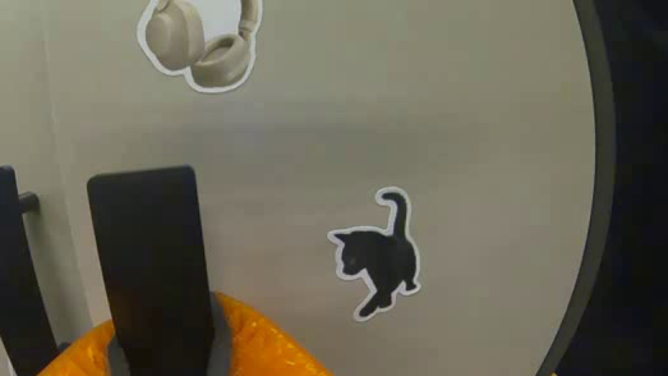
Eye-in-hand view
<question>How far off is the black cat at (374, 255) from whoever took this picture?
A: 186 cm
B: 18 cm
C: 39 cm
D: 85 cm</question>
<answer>B</answer>
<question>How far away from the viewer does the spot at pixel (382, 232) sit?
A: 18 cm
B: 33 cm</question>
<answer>A</answer>
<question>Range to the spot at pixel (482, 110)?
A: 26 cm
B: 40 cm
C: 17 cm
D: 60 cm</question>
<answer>C</answer>
